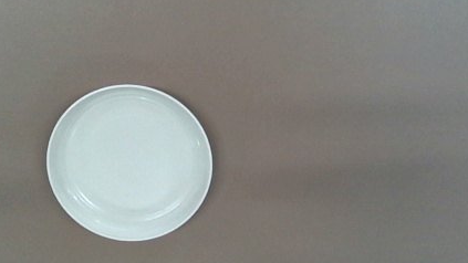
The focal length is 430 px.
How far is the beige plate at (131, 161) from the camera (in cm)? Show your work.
Real span ≈ 20.0 cm
Edges: (47, 163), (212, 163)
Span in the image = 212 − 47 = 165 px
Depth = focal length × real span ÷ span in the image = 430 × 20.0 ÷ 165 = 52.1 cm
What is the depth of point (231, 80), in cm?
51.6
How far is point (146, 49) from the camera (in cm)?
50.6
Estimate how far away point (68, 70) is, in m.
0.511
